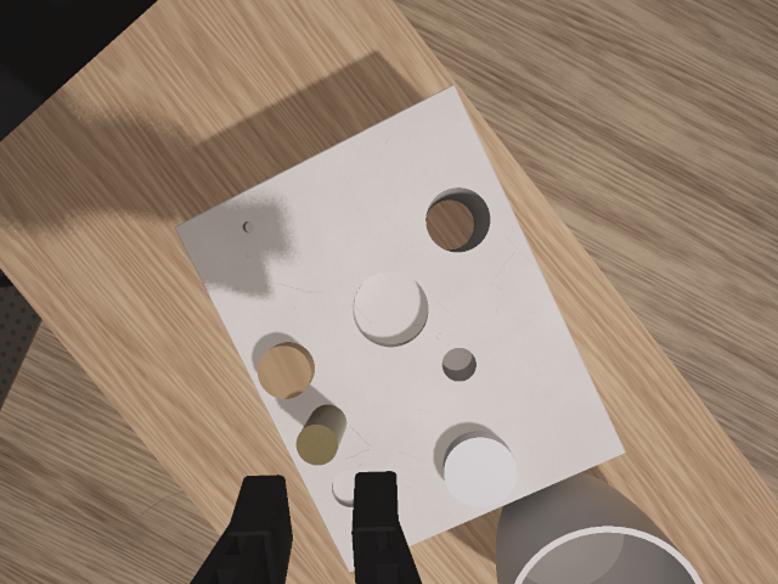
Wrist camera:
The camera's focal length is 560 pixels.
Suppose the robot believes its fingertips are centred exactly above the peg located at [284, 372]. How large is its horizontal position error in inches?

1.2 inches

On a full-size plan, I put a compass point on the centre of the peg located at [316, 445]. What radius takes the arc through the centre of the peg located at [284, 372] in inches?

1.0 inches

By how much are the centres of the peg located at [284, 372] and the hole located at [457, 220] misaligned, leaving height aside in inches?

3.3 inches

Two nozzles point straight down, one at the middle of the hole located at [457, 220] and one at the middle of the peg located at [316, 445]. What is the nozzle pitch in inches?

3.6 inches

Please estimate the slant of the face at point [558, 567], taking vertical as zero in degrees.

90°

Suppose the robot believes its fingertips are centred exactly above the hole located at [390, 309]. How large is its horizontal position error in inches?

1.3 inches

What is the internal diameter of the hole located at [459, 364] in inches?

0.5 inches

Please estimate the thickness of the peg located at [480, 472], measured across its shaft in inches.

1.0 inches

